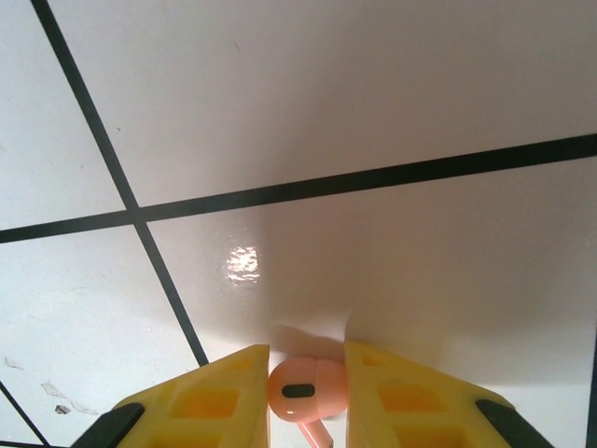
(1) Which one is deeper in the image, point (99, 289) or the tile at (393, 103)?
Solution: In terms of distance to the camera, between the tile at (393, 103) and point (99, 289) the larger belongs to point (99, 289).
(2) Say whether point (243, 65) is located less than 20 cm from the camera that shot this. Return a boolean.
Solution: true
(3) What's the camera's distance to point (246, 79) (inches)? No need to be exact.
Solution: The z-distance from the camera to point (246, 79) is 3 in.
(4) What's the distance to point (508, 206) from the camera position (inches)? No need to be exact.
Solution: Point (508, 206) is at a depth of 3 in.
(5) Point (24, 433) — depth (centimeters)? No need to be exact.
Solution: From the viewpoint of this photo, point (24, 433) is 16 cm away.
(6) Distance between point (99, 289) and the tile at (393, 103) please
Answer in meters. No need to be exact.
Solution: Going straight from point (99, 289) to the tile at (393, 103) covers 0.09 m.
